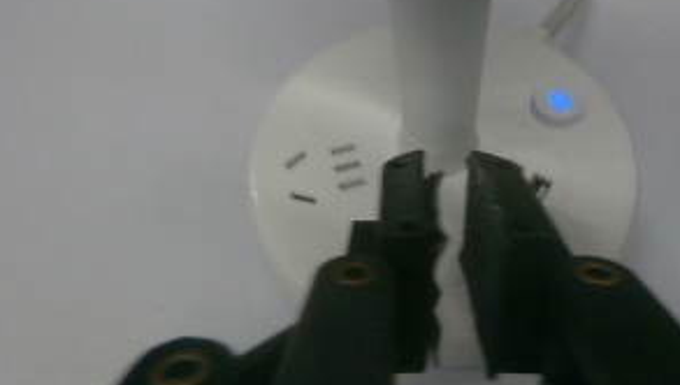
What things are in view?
A black gripper, a round white base with slots and a post, a button glowing blue, and a cable are in view.

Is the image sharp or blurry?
Somewhat blurry

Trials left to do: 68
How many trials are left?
68 trials

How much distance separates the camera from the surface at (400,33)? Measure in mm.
99 mm

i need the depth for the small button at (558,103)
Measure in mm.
150 mm

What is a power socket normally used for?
Plugging in electrical devices

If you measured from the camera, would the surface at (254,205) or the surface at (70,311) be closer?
the surface at (254,205)

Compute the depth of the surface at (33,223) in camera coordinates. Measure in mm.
192 mm

